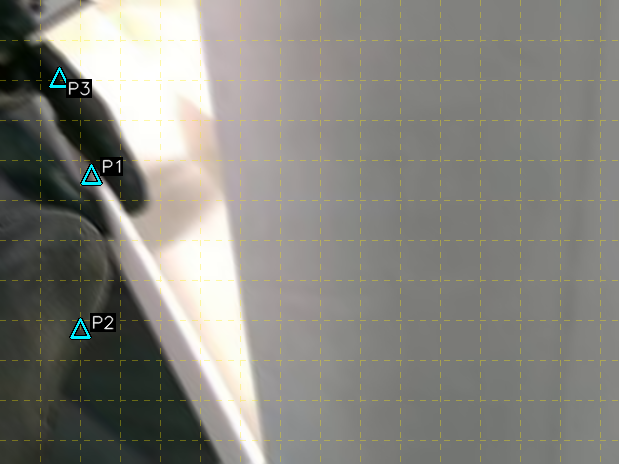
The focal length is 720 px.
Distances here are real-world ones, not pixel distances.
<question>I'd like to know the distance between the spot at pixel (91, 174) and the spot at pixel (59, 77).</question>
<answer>3.7 cm.</answer>
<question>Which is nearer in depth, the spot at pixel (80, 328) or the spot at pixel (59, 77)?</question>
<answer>The spot at pixel (80, 328).</answer>
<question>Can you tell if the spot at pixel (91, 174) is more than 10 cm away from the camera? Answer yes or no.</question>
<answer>Yes.</answer>
